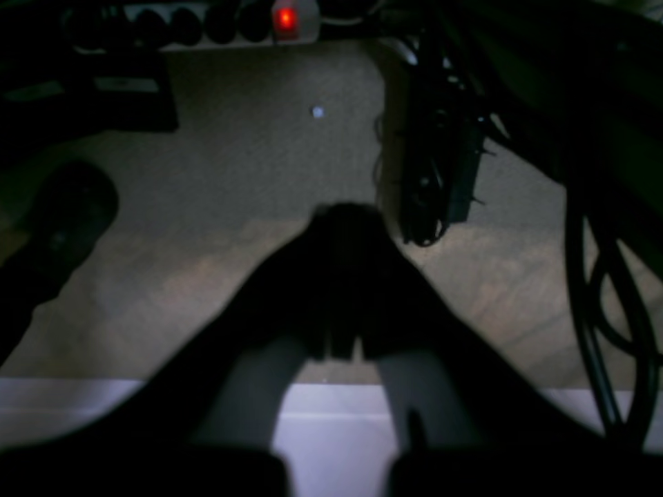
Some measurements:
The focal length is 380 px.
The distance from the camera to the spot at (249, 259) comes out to 678 millimeters.
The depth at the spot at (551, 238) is 611 millimeters.
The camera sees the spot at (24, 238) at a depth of 672 millimeters.
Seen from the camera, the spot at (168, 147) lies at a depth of 554 millimeters.
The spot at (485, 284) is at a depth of 673 millimeters.
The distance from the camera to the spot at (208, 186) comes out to 590 millimeters.
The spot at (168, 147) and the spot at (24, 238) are 356 millimeters apart.
